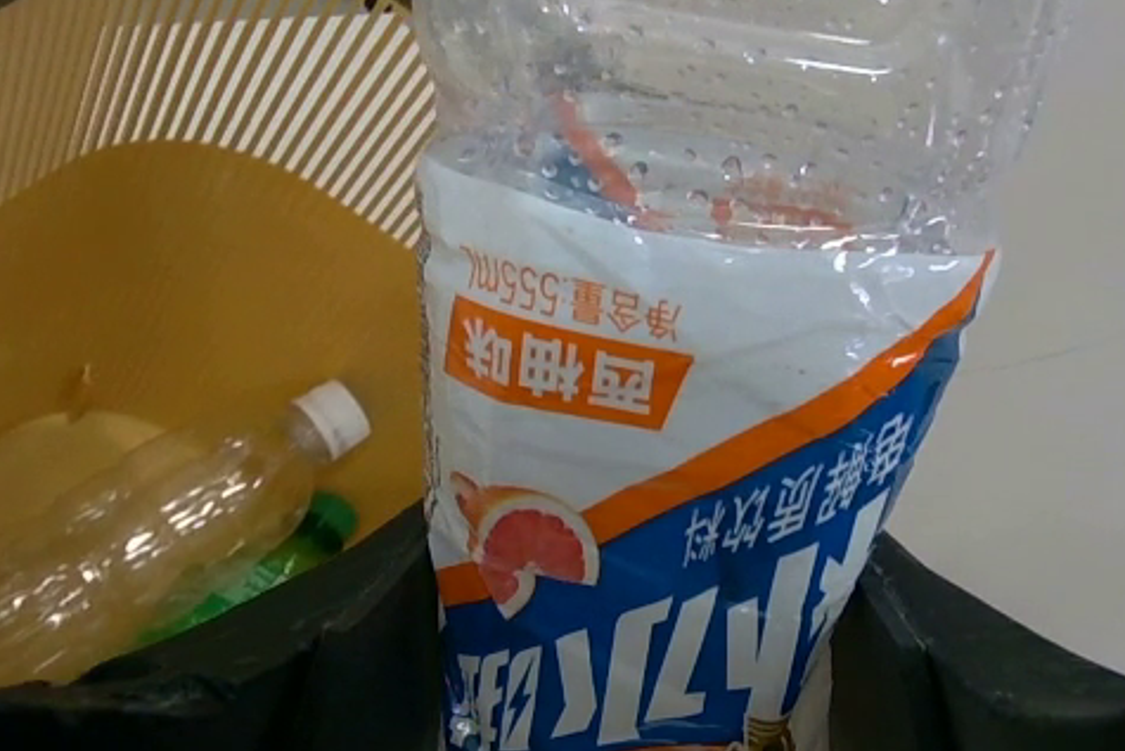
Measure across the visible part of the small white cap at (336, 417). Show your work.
Real size ≈ 2.9 cm
Opposite edges: (317, 388), (355, 446)
Size in the image = √((355 − 317)² + (446 − 388)²) = 69 px
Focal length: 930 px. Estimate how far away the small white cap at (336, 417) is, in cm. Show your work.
Depth = focal length × real size ÷ size in the image = 930 × 2.9 ÷ 69 = 39.1 cm
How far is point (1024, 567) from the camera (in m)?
0.607
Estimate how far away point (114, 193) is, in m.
0.311
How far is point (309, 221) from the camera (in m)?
0.353
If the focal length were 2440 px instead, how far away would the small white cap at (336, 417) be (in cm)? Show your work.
Depth = focal length × real size ÷ size in the image = 2440 × 2.9 ÷ 69 = 102.6 cm
